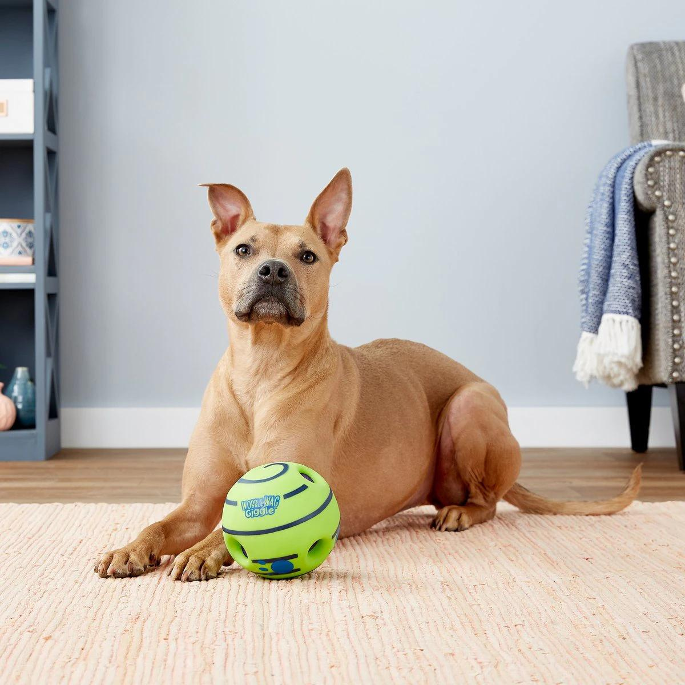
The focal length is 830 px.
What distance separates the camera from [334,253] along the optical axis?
2.24 m

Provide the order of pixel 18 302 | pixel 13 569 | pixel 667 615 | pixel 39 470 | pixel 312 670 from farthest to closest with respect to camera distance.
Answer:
pixel 18 302, pixel 39 470, pixel 13 569, pixel 667 615, pixel 312 670

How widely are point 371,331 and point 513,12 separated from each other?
5.62 ft

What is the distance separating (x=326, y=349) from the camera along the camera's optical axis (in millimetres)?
2143

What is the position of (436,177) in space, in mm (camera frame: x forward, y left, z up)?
(4074, -463, 807)

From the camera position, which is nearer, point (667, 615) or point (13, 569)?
point (667, 615)

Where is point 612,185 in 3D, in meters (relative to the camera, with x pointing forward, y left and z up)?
(3.45, -1.12, 0.65)

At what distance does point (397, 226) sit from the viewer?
407 centimetres

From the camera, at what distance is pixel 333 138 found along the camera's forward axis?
407 centimetres

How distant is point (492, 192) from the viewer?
4.08 metres

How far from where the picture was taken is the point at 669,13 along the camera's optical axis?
412cm

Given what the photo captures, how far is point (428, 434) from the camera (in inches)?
93.7

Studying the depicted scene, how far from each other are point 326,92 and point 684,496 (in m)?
2.48

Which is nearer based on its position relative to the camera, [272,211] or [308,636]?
[308,636]

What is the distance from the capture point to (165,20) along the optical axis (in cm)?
402

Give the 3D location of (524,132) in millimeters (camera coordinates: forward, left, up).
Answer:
(4086, -893, 1033)

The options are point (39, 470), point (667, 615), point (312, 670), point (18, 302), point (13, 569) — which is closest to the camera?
point (312, 670)

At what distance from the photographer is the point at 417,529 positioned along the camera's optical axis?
233 centimetres

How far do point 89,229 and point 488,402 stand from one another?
95.0 inches

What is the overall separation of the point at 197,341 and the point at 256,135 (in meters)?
1.04

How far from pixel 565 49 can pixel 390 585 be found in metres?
3.23

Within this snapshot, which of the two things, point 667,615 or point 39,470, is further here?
point 39,470

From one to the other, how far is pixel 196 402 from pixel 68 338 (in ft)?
2.27
